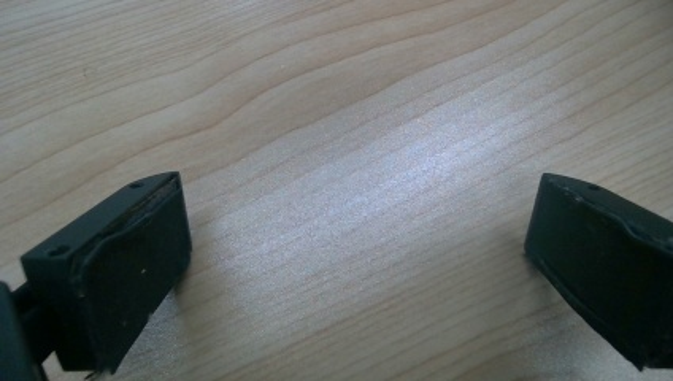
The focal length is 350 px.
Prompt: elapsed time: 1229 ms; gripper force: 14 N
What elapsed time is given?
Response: 1229 ms

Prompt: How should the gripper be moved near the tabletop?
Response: Lower it slowly and gently so the fingers don't scratch the surface.

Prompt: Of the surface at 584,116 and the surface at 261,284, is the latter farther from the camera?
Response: No

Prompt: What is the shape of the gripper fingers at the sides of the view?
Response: Blocky and angular

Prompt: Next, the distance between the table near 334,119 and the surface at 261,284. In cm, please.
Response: 5.8

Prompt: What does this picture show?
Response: Two dark gripper fingers are held open over a bare, light wood-grain surface with a soft patch of reflected light.

